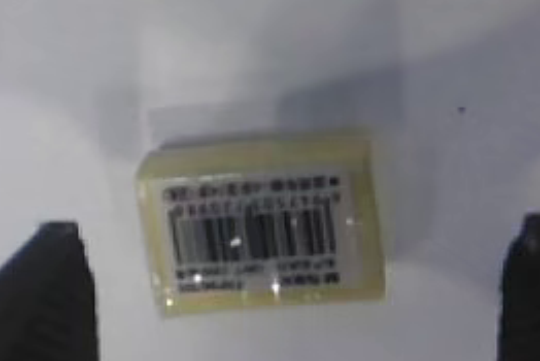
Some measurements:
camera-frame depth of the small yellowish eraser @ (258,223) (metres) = 0.14
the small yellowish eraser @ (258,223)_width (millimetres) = 23
